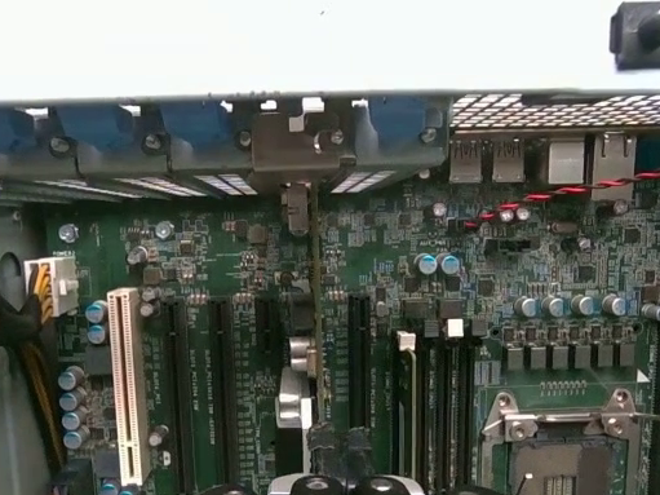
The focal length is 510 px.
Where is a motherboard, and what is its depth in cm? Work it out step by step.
Location: (247, 332)
Edge pixels: (59, 331), (658, 348)
Span in pixels = sqrt((658 - 59)^2 + (348 - 331)^2) = 599 px
Real span: about 27.6 cm
Distance from the camera = focal length * real span / span in pixels = 510 * 27.6 / 599 = 23.5 cm
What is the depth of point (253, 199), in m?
0.222
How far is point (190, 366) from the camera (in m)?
0.230
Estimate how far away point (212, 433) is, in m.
0.235
